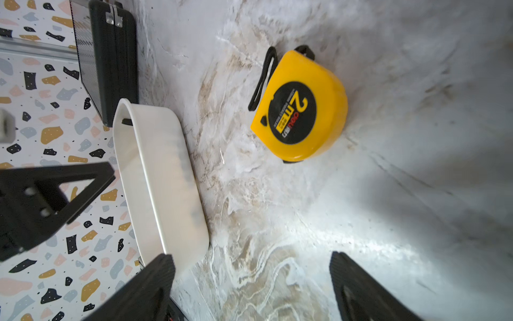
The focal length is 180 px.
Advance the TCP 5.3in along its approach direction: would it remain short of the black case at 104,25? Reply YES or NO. YES.
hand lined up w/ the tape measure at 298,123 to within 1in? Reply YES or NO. NO.
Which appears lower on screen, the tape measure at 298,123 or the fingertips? In the photo, the fingertips appear lower than the tape measure at 298,123.
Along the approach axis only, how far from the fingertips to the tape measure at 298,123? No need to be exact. 4cm in the pointing direction.
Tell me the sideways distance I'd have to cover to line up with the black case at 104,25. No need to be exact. Estimate: 25cm left.
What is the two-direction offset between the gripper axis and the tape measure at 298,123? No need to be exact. The gripper should go 3cm right and 6cm up.
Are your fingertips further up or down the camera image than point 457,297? The fingertips are further up in the camera image.
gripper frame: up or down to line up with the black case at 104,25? The gripper should go up.
